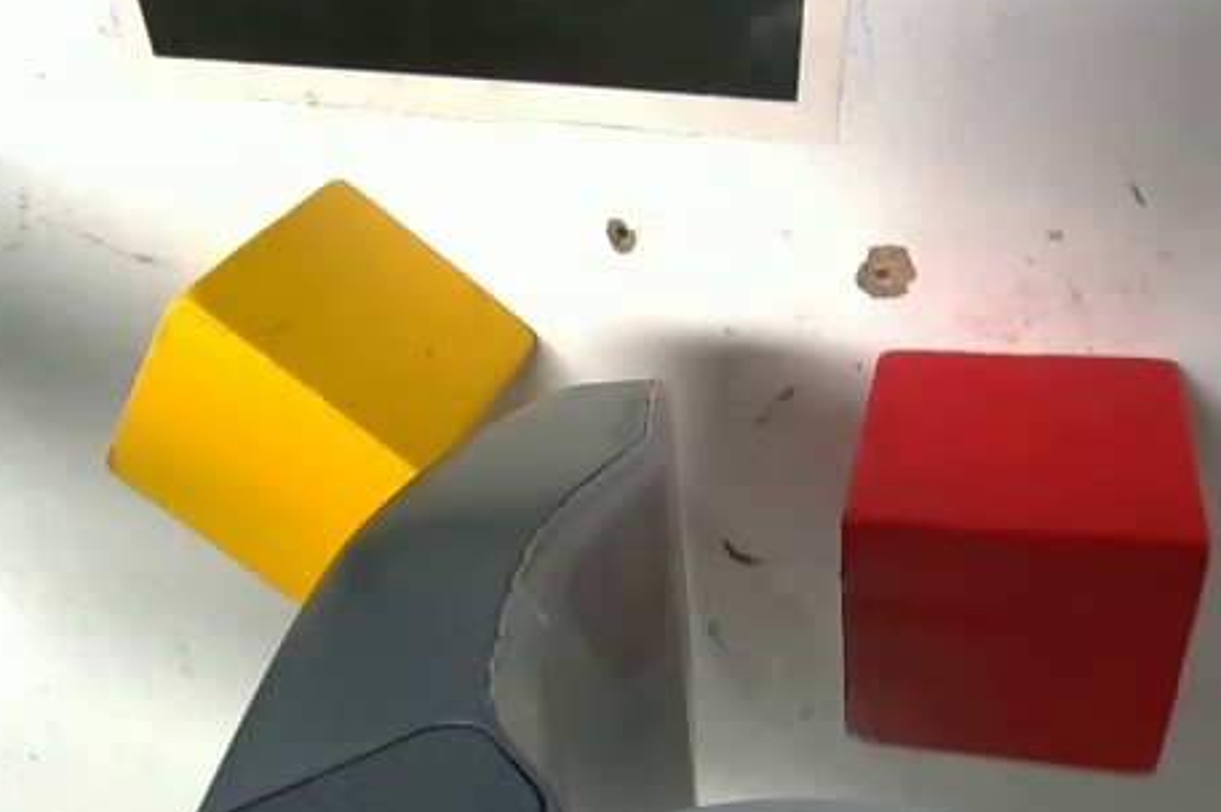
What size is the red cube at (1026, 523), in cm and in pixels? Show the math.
Real size ≈ 5.4 cm
Edges: (1018, 756), (1032, 356)
Size in pixels = √((1032 - 1018)² + (756 - 356)²) = 400 px
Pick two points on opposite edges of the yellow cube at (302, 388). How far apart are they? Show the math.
Real size ≈ 5.5 cm
Edges: (193, 525), (420, 241)
Size in pixels = √((420 - 193)² + (525 - 241)²) = 364 px
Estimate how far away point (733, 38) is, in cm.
13.2
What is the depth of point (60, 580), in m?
0.250
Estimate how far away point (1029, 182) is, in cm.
13.3
